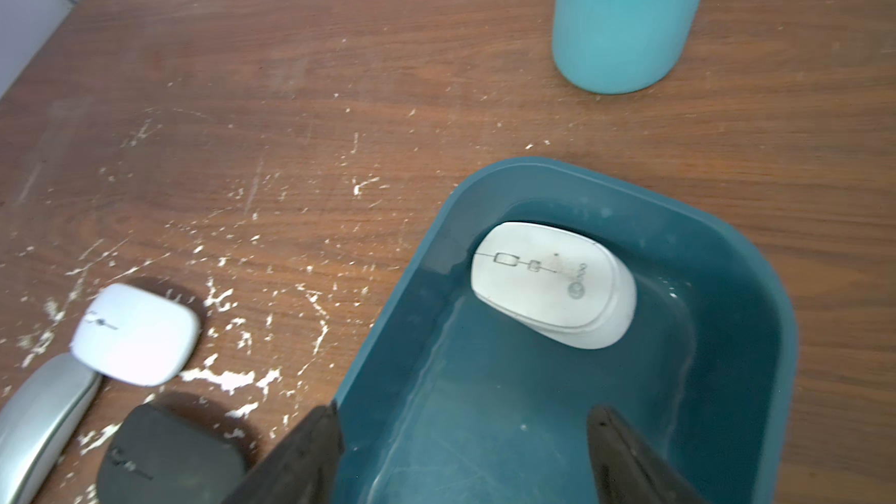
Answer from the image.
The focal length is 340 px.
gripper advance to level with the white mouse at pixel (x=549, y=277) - 10 centimetres.
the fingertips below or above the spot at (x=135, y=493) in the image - Above.
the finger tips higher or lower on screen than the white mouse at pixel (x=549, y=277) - Lower.
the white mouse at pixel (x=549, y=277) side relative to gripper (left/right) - Right.
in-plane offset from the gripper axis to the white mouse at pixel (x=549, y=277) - Right by 5 centimetres, down by 2 centimetres.
